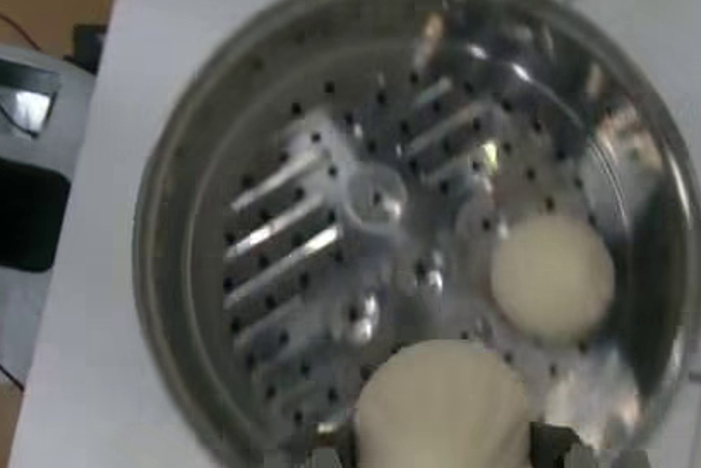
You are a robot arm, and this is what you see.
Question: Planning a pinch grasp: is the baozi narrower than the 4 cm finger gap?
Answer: No

